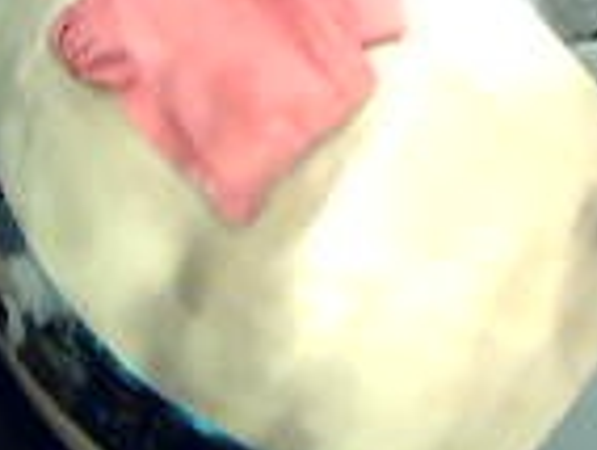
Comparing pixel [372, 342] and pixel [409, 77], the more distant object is pixel [372, 342].
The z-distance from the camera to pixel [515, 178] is 0.342 meters.
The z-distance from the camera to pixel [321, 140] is 0.352 meters.
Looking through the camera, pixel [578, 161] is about 0.327 meters away.
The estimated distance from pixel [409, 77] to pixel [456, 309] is 0.295 meters.
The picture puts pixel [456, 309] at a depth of 0.396 meters.
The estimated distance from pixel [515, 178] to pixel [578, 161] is 0.114 meters.
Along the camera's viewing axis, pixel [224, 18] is 0.278 meters out.
